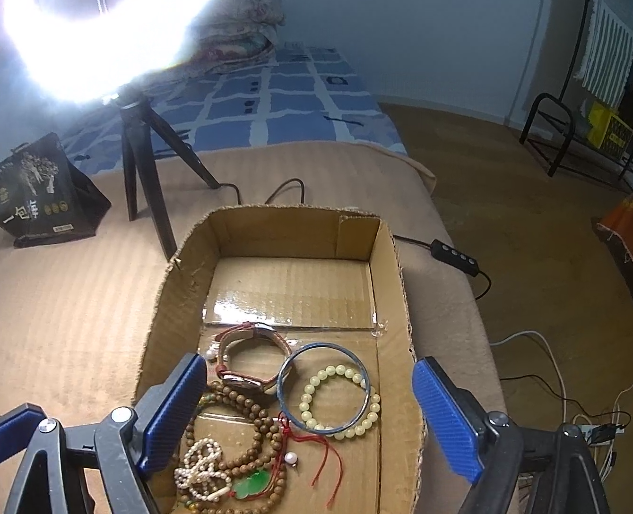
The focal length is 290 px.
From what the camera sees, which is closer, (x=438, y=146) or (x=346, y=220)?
(x=346, y=220)

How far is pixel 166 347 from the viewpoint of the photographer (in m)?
0.189

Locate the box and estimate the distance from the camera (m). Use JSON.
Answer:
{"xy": [399, 288], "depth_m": 0.206}

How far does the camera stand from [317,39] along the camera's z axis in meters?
1.149

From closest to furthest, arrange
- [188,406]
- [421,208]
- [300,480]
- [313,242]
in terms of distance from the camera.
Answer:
1. [188,406]
2. [300,480]
3. [313,242]
4. [421,208]

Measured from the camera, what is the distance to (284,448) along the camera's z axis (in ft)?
0.572

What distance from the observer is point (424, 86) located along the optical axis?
1.358 meters

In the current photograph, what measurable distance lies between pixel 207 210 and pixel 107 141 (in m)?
0.468

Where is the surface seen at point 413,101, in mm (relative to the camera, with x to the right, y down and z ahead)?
(559, -896, 1432)

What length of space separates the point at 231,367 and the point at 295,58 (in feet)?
3.649

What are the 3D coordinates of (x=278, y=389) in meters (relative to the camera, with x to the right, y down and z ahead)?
(-0.026, 0.093, 0.189)

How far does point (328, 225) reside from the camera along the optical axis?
263 millimetres

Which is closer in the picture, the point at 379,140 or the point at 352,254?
the point at 352,254

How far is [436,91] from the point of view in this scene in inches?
54.31

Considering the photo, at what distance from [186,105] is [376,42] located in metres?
1.092

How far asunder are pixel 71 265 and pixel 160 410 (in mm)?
358

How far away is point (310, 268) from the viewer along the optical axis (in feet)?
0.929

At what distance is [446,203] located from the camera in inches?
35.38
